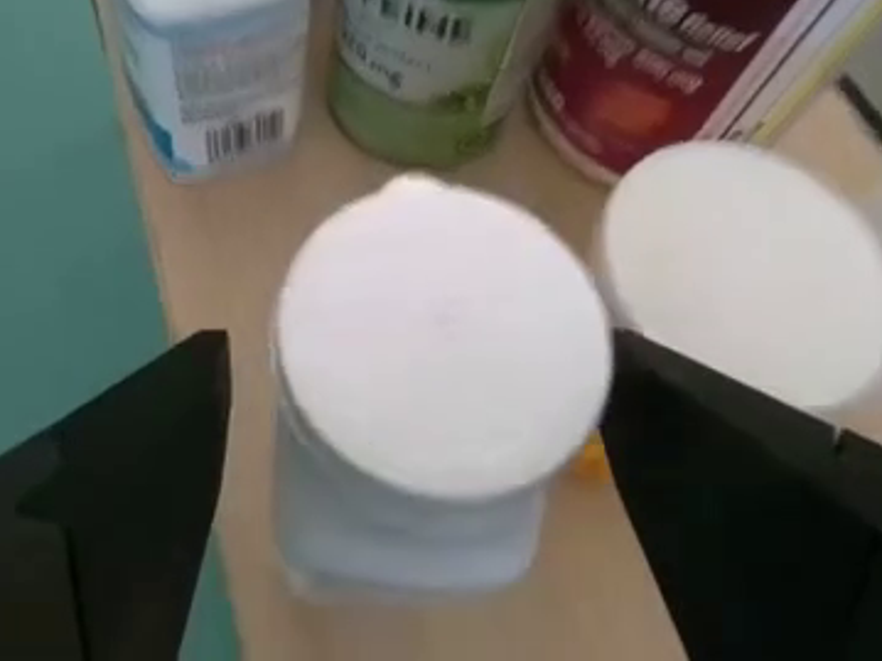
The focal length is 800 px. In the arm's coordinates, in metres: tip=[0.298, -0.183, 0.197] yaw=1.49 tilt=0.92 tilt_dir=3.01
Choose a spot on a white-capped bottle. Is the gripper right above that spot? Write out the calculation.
White-capped bottle: pixel (443, 382)
Where the gripper would land: (409, 358)
Offset right in the image ≈ -0.001 m
Offset up in the image ≈ -0.013 m
Image right, in the arm's axes = (cos(yaw), sin(yaw)) = (cos(1.49), sin(1.49)) = (0.081, 0.997)
Image up, in the arm's axes = (-sin(yaw), cos(yaw)) = (-0.997, 0.081)
Move = offset right * image right + offset up * image up = -0.001 * (0.081, 0.997) + (-0.013) * (-0.997, 0.081) = (0.013, -0.002) m
New position = tip + move = (0.298, -0.183) + (0.013, -0.002) = (0.311, -0.185) m
Distance to move = sqrt(0.013^2 + (-0.002)^2) = 0.013 m
Lined up (within 0.02 m)? 0.013 < 0.02, so yes
